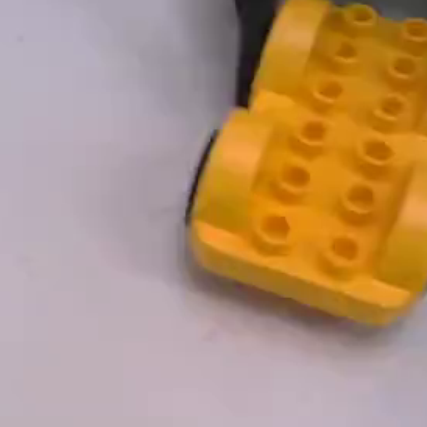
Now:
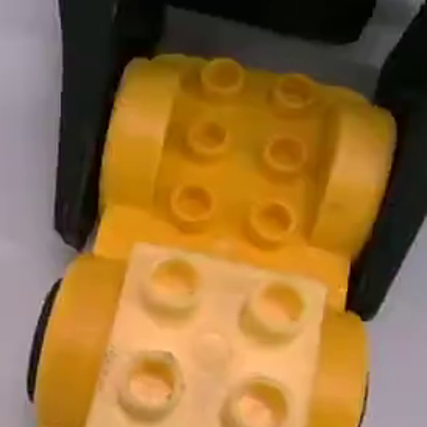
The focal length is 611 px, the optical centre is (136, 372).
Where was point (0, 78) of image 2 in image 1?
[109, 51]
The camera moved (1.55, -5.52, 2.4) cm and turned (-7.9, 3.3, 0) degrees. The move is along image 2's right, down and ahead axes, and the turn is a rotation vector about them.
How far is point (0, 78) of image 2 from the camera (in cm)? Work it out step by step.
Same point in image 1: (109, 51)
Lens distortion: small
Corrected for the turn = (109, 51) rotated by (7.9, -3.3, 0) degrees = (70, -68)
Parallax in y = -68 − 78 = -146 px
Pixels from centre = -68 − 372 = -440 px
Depth = (focal length × move down − pixels from centre × move ahead) / parallax = (611 × (-5.52) − (-440) × 2.4) / (-146) = (-3372.72 − (-1056)) / (-146) = -2316.72 / (-146) = 15.9 cm
